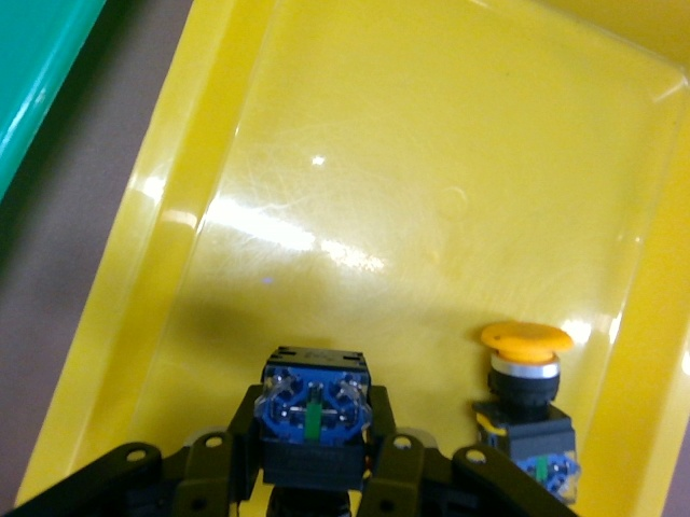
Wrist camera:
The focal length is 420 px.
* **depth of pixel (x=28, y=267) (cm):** 17.3
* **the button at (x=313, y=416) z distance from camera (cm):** 13.2
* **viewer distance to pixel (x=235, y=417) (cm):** 13.4
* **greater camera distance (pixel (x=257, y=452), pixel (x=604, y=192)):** pixel (x=604, y=192)
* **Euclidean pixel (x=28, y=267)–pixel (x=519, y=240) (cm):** 22.4
